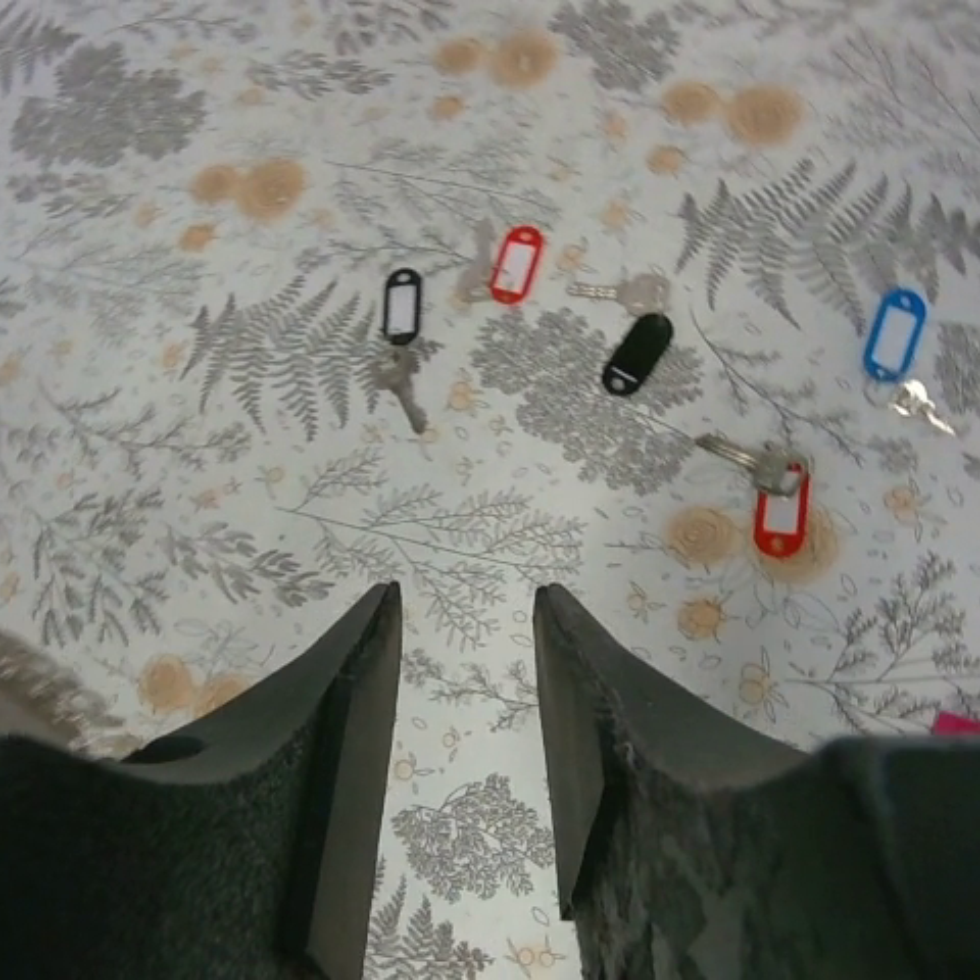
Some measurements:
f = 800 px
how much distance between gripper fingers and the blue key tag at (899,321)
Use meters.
about 0.329 m
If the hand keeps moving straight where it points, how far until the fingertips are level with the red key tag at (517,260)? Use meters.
about 0.300 m
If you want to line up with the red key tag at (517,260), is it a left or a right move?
right
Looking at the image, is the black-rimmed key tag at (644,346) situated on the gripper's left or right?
right
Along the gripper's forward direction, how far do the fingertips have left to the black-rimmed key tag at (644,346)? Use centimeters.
about 24.0 cm
